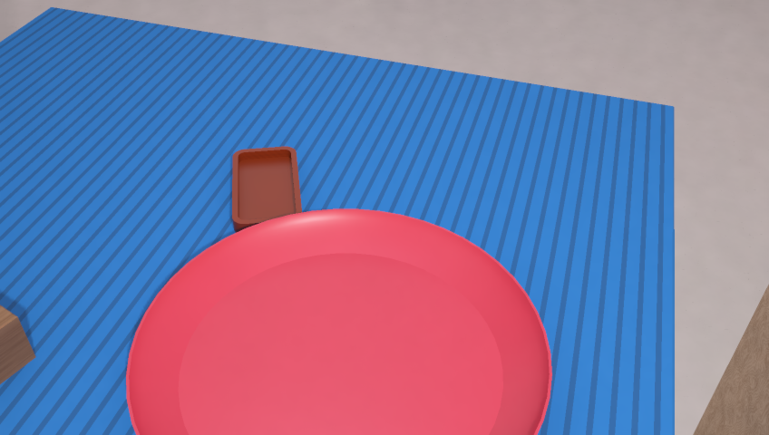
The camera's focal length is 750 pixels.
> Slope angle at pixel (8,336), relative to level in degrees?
90°
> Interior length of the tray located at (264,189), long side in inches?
3.7 inches
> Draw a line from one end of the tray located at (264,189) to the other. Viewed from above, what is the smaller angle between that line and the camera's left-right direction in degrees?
82°
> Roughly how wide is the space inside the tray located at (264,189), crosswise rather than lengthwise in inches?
1.9 inches
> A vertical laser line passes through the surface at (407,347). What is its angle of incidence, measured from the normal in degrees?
0°
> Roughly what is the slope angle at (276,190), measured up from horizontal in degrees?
0°
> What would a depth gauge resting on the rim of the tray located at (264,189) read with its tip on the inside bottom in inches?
0.3 inches
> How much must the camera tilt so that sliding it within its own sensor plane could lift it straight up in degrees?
41°
